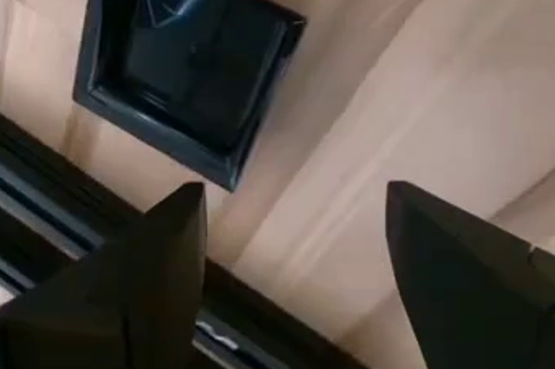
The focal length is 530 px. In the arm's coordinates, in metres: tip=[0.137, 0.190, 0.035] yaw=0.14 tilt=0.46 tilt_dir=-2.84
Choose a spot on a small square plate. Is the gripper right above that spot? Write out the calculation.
Small square plate: pixel (188, 40)
Spot straight below the gripper: (365, 119)
Error right in the image ~ -0.051 m
Error up in the image ~ 0.020 m
Image right, in the arm's axes = (cos(yaw), sin(yaw)) = (cos(0.14), sin(0.14)) = (0.990, 0.140)
Image up, in the arm's axes = (-sin(yaw), cos(yaw)) = (-0.140, 0.990)
Move = error right * image right + error up * image up = -0.051 * (0.990, 0.140) + 0.020 * (-0.140, 0.990) = (-0.053, 0.013) m
New position = tip + move = (0.137, 0.190) + (-0.053, 0.013) = (0.084, 0.203) m
Length of the move = sqrt((-0.053)**2 + 0.013**2) = 0.055 m
Lined up (within 0.02 m)? 0.055 >= 0.02, so no
